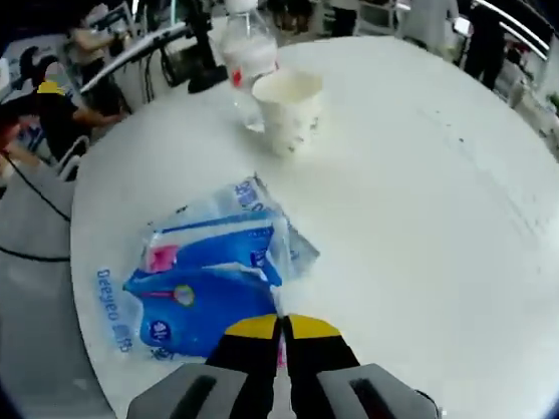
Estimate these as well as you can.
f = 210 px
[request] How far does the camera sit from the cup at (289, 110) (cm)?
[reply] Maybe 16.4 cm.
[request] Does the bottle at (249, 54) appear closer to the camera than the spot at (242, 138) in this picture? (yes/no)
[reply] Yes.
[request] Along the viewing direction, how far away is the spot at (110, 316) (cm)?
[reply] The camera is 13.6 cm from the spot at (110, 316).
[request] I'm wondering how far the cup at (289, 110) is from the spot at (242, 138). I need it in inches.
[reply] The distance is about 4.3 in.
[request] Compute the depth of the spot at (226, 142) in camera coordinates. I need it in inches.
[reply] Its depth is about 10.2 in.
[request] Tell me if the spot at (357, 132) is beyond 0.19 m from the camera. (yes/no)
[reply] Yes.
